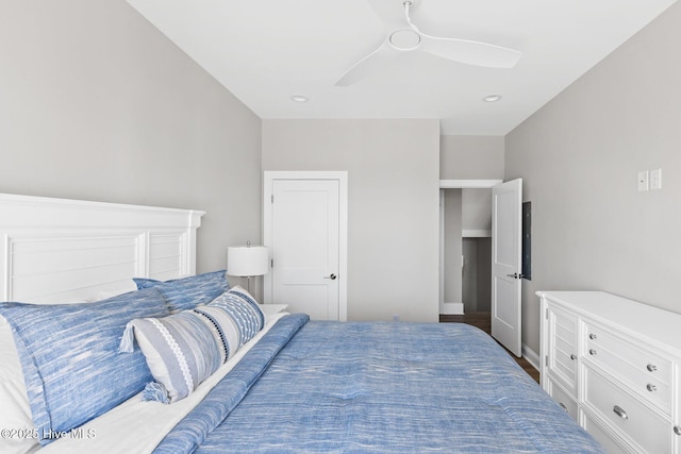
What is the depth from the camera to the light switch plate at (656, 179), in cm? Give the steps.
Edge pixels: (655, 169), (655, 189)
Real span parallel to the image plane ~ 11.7 cm
Span in pixels = 189 - 169 = 20 px
Focal length ~ 360 px
Distance from the camera = focal length * real span / span in pixels = 360 * 11.7 / 20 = 210.6 cm
